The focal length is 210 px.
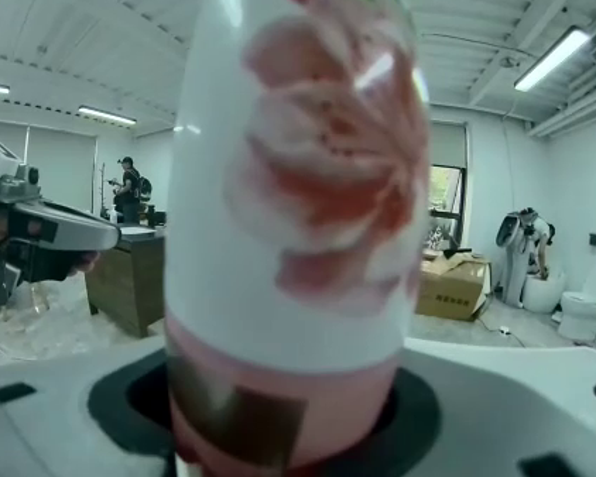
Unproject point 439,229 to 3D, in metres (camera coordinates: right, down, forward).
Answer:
(2.297, -0.131, 3.187)

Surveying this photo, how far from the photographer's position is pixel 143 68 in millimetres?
1977

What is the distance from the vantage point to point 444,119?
2.750 metres

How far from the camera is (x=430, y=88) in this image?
2.455 meters

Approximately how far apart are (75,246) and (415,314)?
2580mm

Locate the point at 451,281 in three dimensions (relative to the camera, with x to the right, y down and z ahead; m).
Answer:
(1.527, 0.431, 1.914)

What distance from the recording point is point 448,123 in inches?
110.02

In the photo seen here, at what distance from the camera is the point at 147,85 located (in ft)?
7.946

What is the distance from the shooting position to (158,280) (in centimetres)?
116.2

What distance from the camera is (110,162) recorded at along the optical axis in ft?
12.154

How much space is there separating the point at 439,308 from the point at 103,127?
271.05 inches

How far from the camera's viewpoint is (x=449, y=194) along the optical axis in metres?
3.063

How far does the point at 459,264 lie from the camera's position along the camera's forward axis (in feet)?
6.304

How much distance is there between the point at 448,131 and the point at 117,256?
4.272 m

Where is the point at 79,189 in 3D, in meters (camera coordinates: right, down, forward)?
(-4.834, -1.068, 3.243)

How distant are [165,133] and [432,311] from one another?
5.892 m
